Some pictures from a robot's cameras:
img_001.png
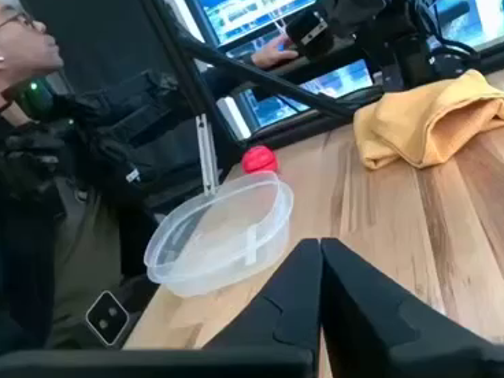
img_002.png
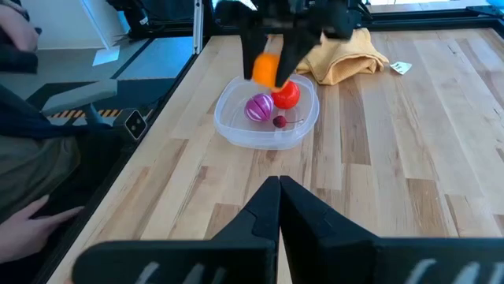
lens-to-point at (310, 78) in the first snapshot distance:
116.1cm.
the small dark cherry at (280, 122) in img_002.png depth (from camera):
43.8cm.
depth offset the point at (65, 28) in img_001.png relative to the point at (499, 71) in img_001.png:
234.7cm.
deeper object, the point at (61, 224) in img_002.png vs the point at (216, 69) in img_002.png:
The point at (216, 69) in img_002.png.
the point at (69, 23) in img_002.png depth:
248.9cm.
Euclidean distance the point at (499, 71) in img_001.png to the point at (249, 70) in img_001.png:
40.7cm.
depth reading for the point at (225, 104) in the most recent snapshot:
51.6cm.
